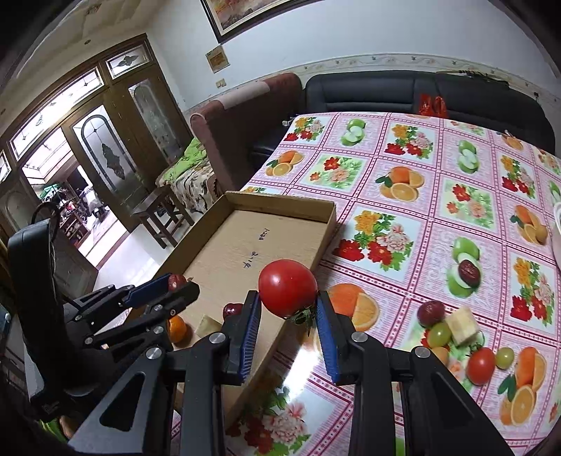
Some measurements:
Question: Quick check: how far is the surface at [157, 174] from the surface at [214, 132] (feet)? Answer in JSON.
Answer: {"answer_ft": 6.9}

Question: Compute the depth of the surface at [297, 105] in camera coordinates. [feet] Answer in JSON.
Answer: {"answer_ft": 5.0}

Question: How far back is the surface at [218, 174] relative to the surface at [465, 193], as seen by the camera (feet)? Answer in JSON.
Answer: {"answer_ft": 3.8}

Question: What distance is the surface at [214, 132] from the camera at (feet)? Answer in JSON.
Answer: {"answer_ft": 3.7}

